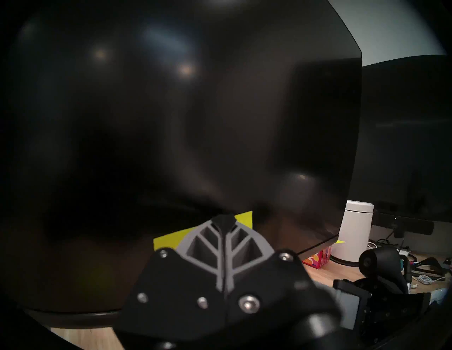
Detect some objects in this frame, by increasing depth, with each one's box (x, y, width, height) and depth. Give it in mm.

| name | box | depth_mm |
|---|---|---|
| red box | [302, 246, 29, 23] | 608 |
| white cylindrical device | [331, 200, 43, 62] | 637 |

